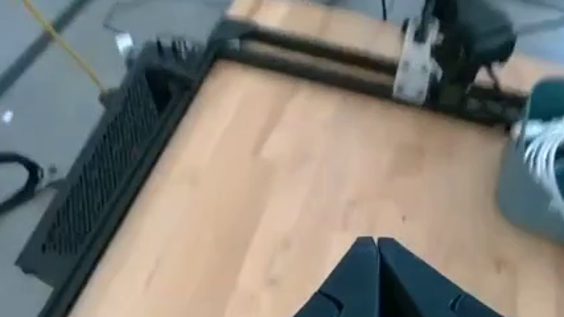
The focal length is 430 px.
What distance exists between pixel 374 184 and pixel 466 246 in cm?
14.4

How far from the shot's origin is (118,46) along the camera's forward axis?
6.467 ft

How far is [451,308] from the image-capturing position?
65mm

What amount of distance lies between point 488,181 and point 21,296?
53.13 inches

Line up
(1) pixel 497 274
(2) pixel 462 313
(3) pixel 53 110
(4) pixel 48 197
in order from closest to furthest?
(2) pixel 462 313
(1) pixel 497 274
(4) pixel 48 197
(3) pixel 53 110

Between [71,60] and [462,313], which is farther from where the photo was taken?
[71,60]

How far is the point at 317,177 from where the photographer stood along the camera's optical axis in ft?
1.90

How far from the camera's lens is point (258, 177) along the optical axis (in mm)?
579

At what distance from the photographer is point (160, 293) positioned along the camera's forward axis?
19.42 inches

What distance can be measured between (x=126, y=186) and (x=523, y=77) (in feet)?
2.08

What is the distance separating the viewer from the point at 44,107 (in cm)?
176.5

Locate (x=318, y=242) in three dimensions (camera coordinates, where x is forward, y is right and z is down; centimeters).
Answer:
(52.5, 4.7, 10.4)

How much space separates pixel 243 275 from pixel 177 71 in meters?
0.32

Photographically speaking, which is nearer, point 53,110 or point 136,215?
point 136,215

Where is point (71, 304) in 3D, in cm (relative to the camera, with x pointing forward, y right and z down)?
(48.7, -22.7, 16.0)

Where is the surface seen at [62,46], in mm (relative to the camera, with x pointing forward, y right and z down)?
(1960, -925, -473)

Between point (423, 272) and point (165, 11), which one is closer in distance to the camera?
point (423, 272)

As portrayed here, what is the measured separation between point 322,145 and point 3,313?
47.15 inches

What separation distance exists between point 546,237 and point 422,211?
167mm

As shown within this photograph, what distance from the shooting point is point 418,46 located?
678 millimetres

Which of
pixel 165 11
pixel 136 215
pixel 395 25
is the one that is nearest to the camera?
pixel 136 215

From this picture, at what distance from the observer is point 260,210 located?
552mm

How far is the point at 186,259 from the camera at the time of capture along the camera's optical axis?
0.52 m
